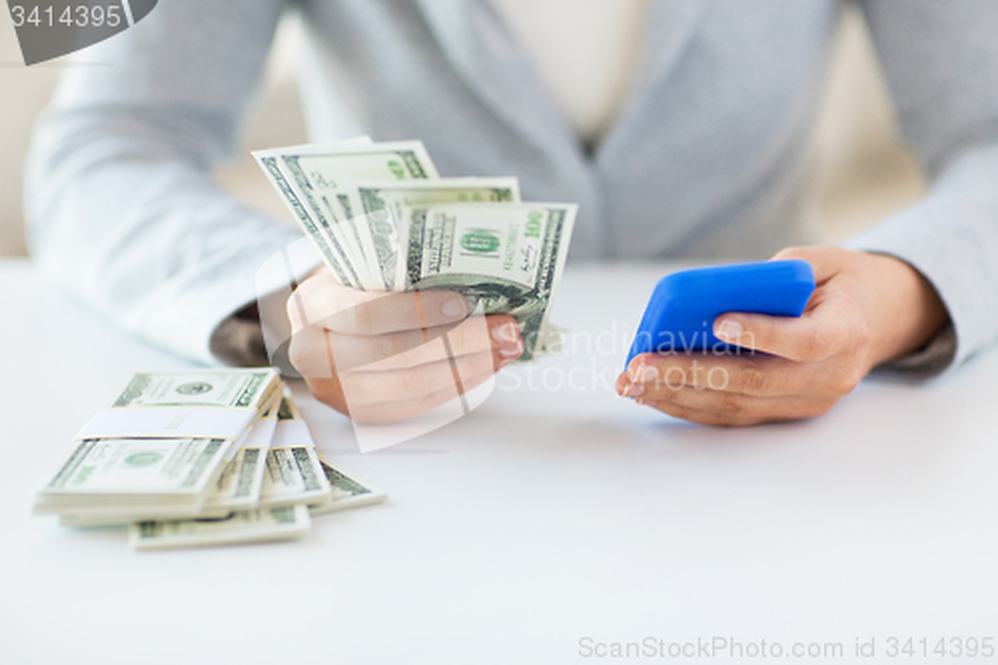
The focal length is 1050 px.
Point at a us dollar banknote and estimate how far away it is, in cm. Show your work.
Pixel: (390, 204)
Endpoints: (354, 230), (515, 178)
Size in pixels = √((515 − 354)² + (230 − 178)²) = 169 px
Physical size ≈ 7.1 cm
Depth = focal length × physical size ÷ size in pixels = 1050 × 7.1 ÷ 169 = 44.1 cm
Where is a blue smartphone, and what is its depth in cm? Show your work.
Pixel: (715, 298)
Endpoints: (637, 330), (813, 270)
Size in pixels = √((813 − 637)² + (330 − 270)²) = 186 px
Physical size ≈ 7.6 cm
Depth = focal length × physical size ÷ size in pixels = 1050 × 7.6 ÷ 186 = 42.9 cm
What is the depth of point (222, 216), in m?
0.578
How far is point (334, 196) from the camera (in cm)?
44.6
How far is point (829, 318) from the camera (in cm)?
45.6
